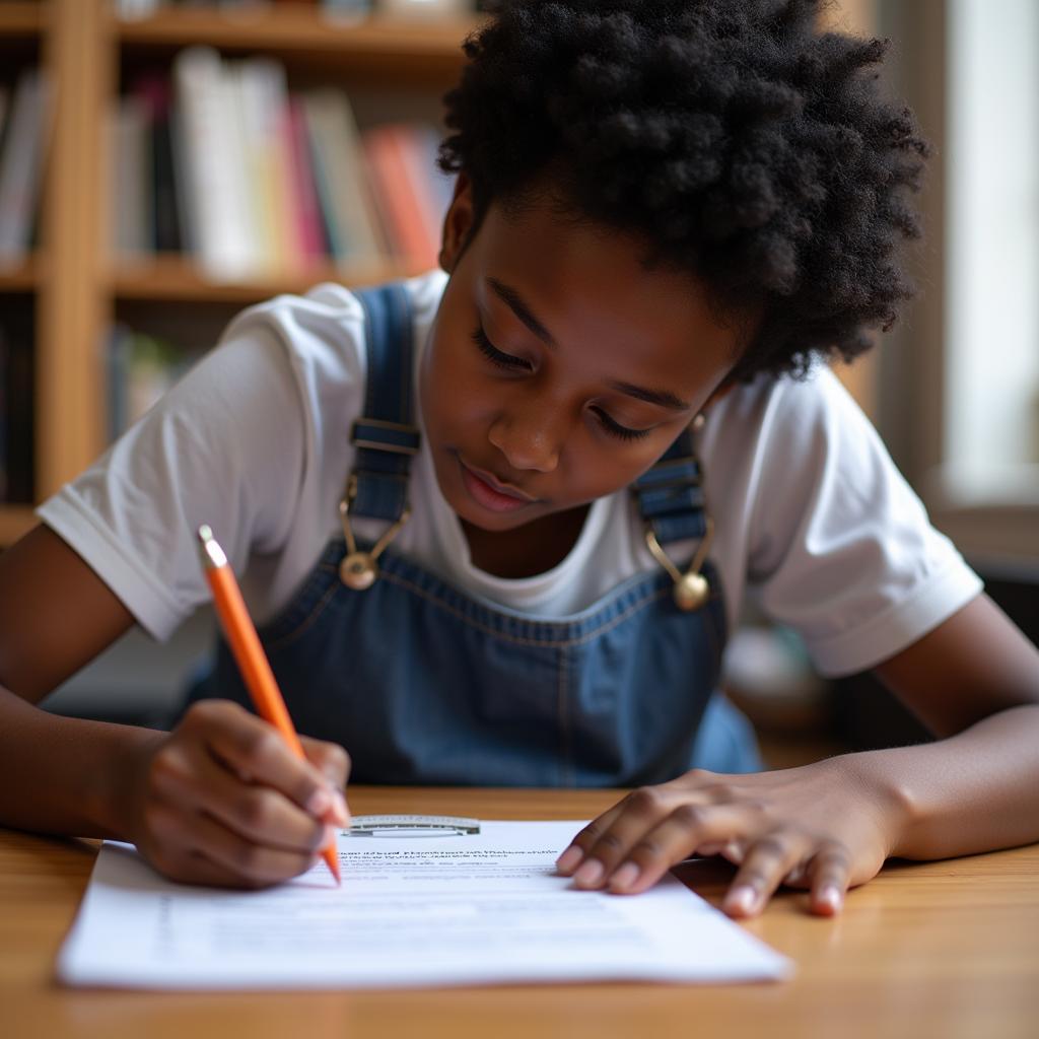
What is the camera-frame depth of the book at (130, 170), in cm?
191.2
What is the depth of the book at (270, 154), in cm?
192.7
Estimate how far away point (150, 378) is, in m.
1.91
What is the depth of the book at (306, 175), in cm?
194.6
